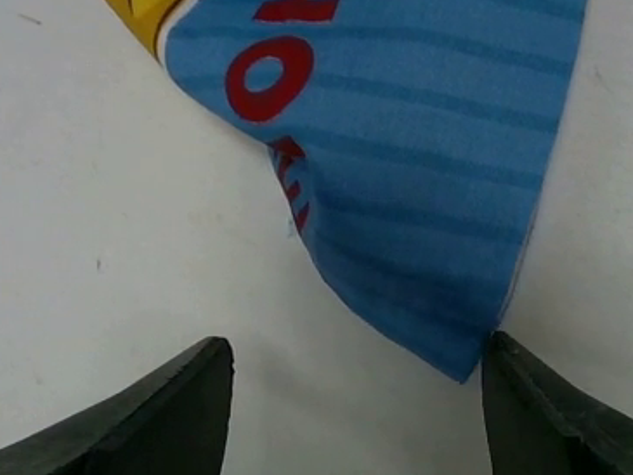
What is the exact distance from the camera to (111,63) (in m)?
0.204

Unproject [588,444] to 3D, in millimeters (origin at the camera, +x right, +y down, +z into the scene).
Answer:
(34, 26, 82)

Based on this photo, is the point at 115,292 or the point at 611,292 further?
the point at 115,292

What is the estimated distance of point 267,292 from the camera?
0.176m

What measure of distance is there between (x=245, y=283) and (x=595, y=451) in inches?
4.49

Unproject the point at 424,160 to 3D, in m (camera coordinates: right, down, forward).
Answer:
(0.024, -0.017, 0.149)

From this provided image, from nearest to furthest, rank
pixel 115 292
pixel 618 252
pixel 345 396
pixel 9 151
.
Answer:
pixel 618 252
pixel 345 396
pixel 115 292
pixel 9 151

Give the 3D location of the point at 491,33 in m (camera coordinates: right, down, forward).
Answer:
(0.037, -0.043, 0.144)

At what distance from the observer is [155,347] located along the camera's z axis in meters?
0.193

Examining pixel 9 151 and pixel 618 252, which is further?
pixel 9 151

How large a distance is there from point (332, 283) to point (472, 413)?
0.044m

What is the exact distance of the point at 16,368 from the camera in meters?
0.220

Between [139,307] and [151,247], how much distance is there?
18 mm

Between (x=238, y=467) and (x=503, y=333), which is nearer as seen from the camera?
(x=503, y=333)

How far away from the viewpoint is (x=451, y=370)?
0.150m

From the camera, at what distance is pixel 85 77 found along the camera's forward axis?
0.684 feet

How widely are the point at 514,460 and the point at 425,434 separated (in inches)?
1.79

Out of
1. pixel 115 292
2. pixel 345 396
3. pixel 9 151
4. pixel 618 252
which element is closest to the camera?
pixel 618 252

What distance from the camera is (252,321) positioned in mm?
178

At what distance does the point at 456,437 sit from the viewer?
15.1 cm

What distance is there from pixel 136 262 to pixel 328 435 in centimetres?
7.4

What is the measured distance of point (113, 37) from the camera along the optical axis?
0.669 feet

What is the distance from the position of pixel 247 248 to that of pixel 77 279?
60 millimetres
